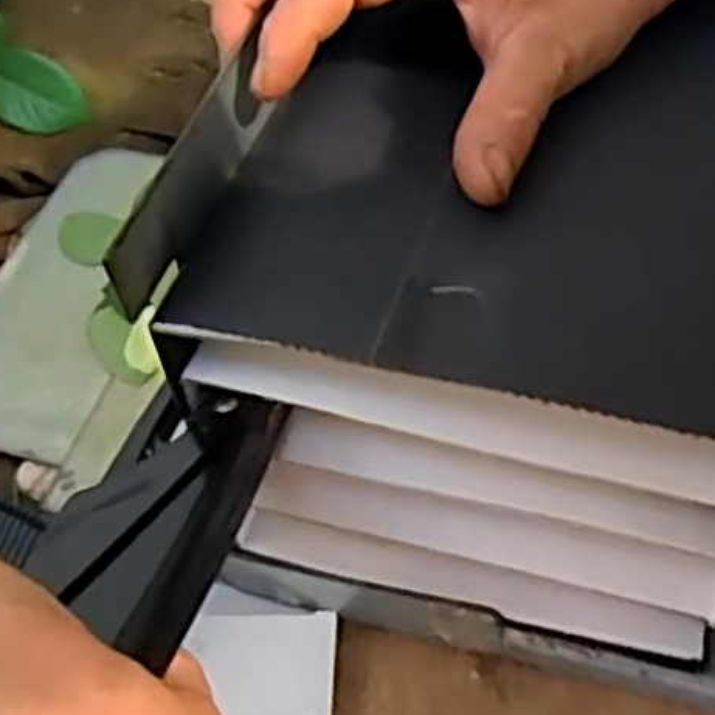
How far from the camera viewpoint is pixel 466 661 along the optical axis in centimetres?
36.8

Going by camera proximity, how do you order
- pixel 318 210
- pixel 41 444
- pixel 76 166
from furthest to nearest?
pixel 76 166 > pixel 41 444 > pixel 318 210

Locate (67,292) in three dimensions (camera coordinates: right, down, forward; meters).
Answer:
(-0.129, -0.029, 0.466)

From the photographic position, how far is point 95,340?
0.448 meters

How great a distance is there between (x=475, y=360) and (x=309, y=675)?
0.158 meters

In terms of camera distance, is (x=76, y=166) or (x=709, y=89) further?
(x=76, y=166)

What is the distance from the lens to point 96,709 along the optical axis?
19.9 centimetres

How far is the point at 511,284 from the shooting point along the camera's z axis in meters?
0.271

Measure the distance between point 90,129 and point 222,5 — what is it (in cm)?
24.2

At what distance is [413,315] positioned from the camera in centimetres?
26.5

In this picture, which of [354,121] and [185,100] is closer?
[354,121]

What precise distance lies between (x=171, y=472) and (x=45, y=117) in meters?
0.318

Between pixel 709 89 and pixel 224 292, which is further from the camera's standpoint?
pixel 709 89

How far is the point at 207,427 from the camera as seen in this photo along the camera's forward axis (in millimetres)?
288

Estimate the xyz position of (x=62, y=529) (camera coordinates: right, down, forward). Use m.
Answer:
(-0.074, 0.043, 0.264)

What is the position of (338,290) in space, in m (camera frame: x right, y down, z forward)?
(-0.005, -0.018, 0.274)

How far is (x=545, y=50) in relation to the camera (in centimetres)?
29.7

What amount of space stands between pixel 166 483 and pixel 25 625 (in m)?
0.074

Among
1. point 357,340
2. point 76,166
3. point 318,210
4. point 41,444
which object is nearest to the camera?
point 357,340

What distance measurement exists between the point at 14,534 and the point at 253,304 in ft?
0.430

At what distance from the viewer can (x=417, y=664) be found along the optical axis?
1.215ft

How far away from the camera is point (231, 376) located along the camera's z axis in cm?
29.1

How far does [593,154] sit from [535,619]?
0.495ft
